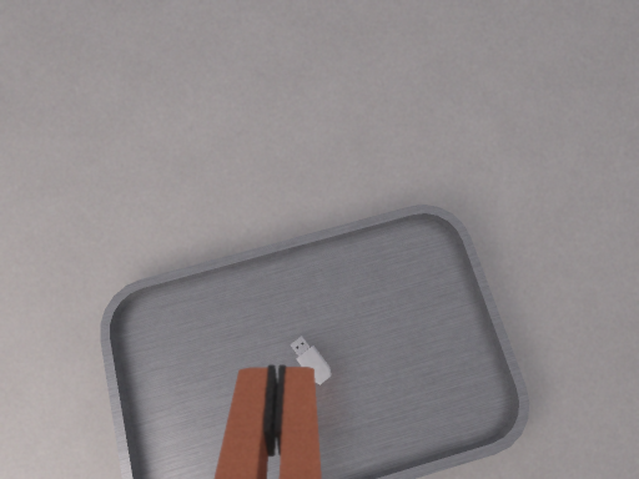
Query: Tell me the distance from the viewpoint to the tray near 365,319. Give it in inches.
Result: Estimated at 15.6 inches.
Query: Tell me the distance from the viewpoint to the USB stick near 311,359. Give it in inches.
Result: Estimated at 15.0 inches.
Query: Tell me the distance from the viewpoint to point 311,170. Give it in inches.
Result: Estimated at 17.1 inches.
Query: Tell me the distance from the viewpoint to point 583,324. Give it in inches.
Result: Estimated at 15.6 inches.
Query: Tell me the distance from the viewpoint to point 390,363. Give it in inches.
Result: Estimated at 15.3 inches.
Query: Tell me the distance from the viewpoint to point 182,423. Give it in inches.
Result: Estimated at 14.9 inches.
